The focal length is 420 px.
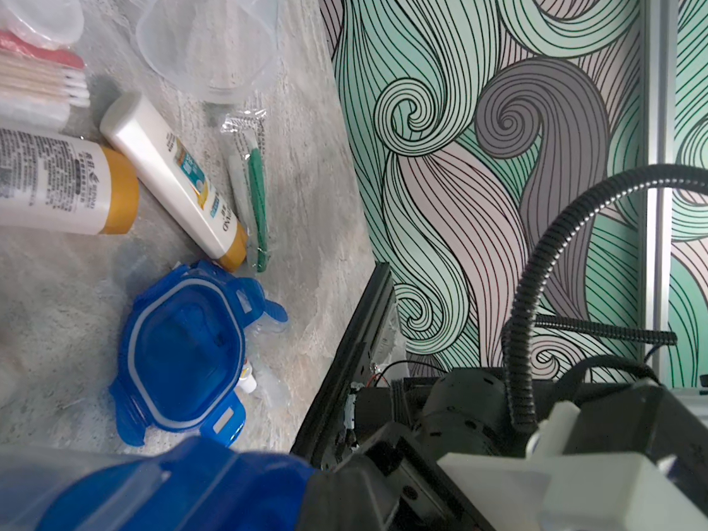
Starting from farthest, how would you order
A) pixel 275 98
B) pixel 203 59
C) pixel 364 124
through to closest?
pixel 364 124, pixel 275 98, pixel 203 59

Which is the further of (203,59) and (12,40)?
(203,59)

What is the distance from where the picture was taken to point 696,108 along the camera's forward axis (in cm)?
58.7

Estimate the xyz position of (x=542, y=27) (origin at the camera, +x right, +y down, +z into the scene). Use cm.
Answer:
(25.9, -30.8, 58.6)

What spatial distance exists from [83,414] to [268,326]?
0.162 meters

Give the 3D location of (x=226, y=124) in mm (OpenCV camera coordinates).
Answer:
(-92, -95, 296)

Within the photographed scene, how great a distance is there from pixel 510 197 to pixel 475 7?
266 millimetres

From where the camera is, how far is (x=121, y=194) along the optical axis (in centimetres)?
18.5

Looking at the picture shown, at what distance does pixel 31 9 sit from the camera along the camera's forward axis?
0.538 feet

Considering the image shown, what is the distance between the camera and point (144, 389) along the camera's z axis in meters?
0.210

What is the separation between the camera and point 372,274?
0.697 metres

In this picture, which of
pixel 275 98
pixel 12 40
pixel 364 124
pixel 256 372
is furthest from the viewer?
pixel 364 124

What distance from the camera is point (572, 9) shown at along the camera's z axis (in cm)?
57.2

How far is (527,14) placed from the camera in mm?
583

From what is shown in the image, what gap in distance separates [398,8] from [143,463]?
658 millimetres

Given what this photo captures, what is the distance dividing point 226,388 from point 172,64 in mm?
187

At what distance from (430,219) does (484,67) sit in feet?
0.764

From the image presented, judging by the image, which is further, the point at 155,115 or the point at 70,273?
the point at 155,115

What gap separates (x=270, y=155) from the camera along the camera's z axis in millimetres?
354

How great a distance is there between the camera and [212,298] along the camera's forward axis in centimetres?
25.7

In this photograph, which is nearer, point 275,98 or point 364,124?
point 275,98

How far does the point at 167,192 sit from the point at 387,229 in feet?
1.787

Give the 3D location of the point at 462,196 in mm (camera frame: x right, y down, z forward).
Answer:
(175, -106, 700)
